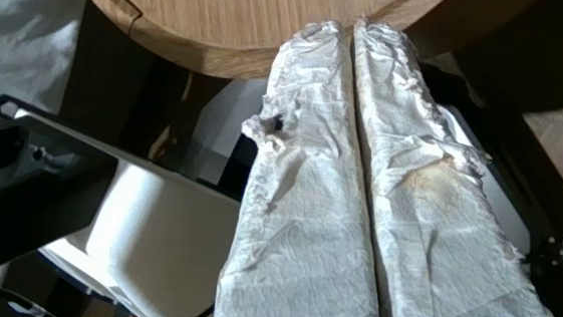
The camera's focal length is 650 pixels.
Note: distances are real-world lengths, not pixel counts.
**What is the Euclidean distance between pixel (117, 78) and pixel (229, 137)? A rough figure will do. Reply in plain English.**
I'd say 11 inches.

**Please tell me the depth of pixel (229, 137) as seen from the camera. A rough figure will do. Reply in plain English.**
Roughly 33 inches.

**Who's farther from the camera here, pixel (130, 195) or pixel (544, 74)? Reply in plain English.**
It's pixel (544, 74).

**Which object has the greater depth, pixel (311, 218) or pixel (240, 5)? Reply in plain English.**
Farther: pixel (240, 5)

**At what distance from the camera does pixel (196, 214) appear? A rough figure will do. Reply in plain English.**
Maybe 17 inches.

**What is the distance between the camera and pixel (117, 78)? A rough figure will do. Reply in plain English.**
40 inches, roughly.

**Give me the direct distance from pixel (240, 5) to pixel (196, 214). A rough figure will do. Reply in plain English.**
Around 5 inches, point to point.

**Work out how far pixel (130, 195) is from pixel (544, 74). A rough figure will do. Reply in plain English.**
About 26 inches apart.

